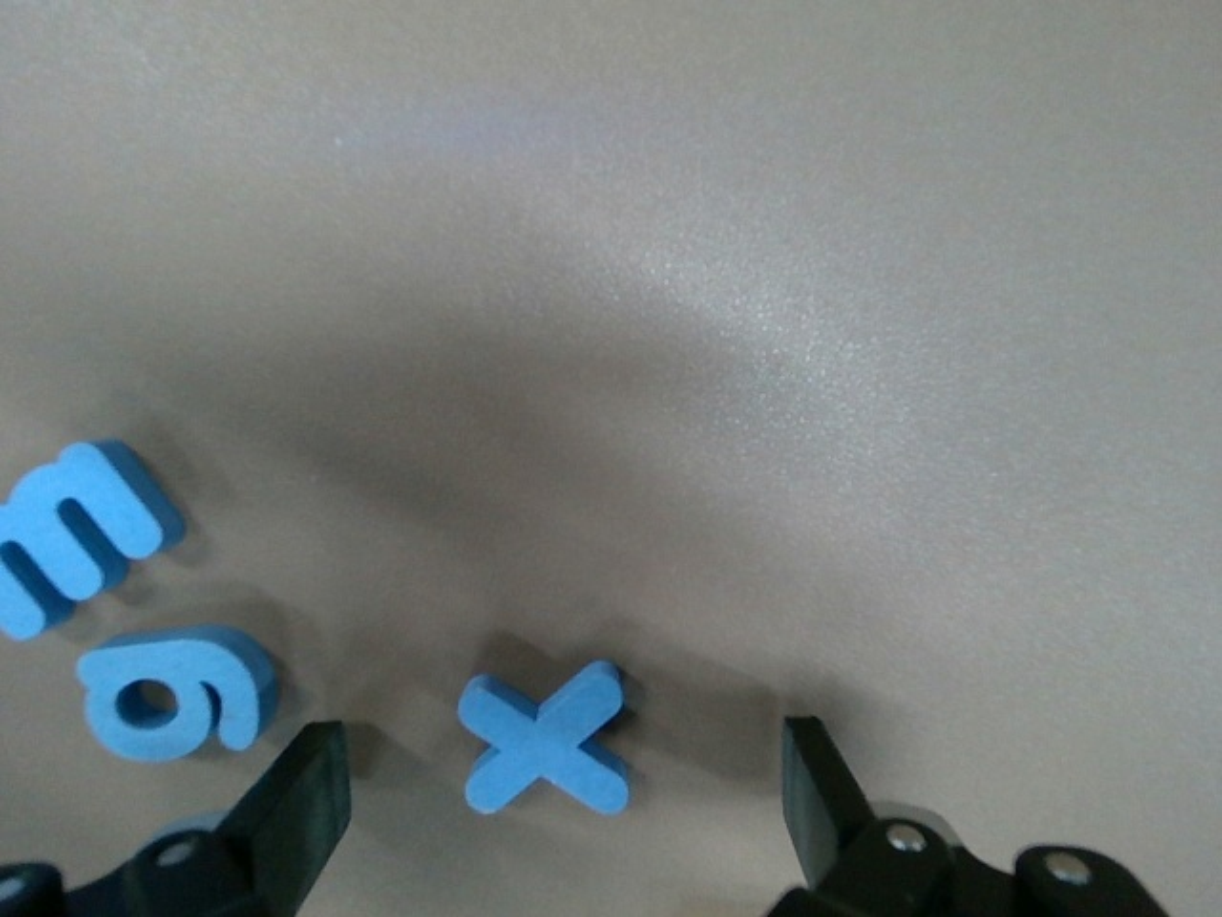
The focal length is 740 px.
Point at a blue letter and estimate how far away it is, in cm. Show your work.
Position in the image: (90, 511)
Endpoints: (27, 477), (102, 589)
Size in pixels = √((102 − 27)² + (589 − 477)²) = 135 px
True size ≈ 2.4 cm
Depth = focal length × true size / size in pixels = 740 × 2.4 / 135 = 13.2 cm
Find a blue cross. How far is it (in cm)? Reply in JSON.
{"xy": [541, 740], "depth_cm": 13.9}
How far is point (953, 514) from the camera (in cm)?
14.1
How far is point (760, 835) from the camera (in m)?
0.151
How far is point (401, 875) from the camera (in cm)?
15.3
